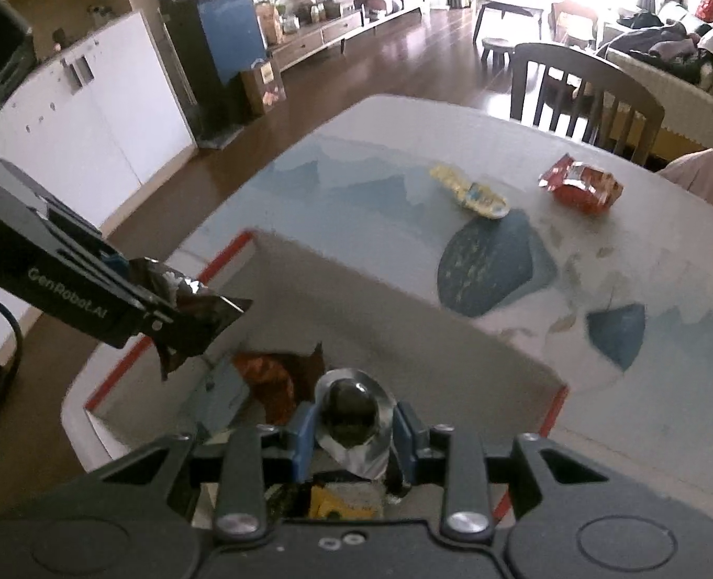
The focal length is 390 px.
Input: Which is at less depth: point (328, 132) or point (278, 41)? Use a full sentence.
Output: Between point (328, 132) and point (278, 41), the one that comes first in depth is point (328, 132).
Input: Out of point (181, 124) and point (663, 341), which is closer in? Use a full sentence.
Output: Comparing point (181, 124) and point (663, 341), the smaller distance from the camera belongs to point (663, 341).
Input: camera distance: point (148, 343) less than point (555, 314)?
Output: yep
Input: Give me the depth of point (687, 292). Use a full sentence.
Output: Relative to the camera, point (687, 292) sits at a depth of 0.353 m.
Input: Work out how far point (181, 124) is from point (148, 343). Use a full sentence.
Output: Going straight from point (181, 124) to point (148, 343) covers 2.056 m.
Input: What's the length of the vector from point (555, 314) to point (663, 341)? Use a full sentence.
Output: Measured in 3D, the distance from point (555, 314) to point (663, 341) is 0.138 m.
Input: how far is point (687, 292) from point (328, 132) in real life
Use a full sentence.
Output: The segment joining point (328, 132) and point (687, 292) has a length of 0.583 m.
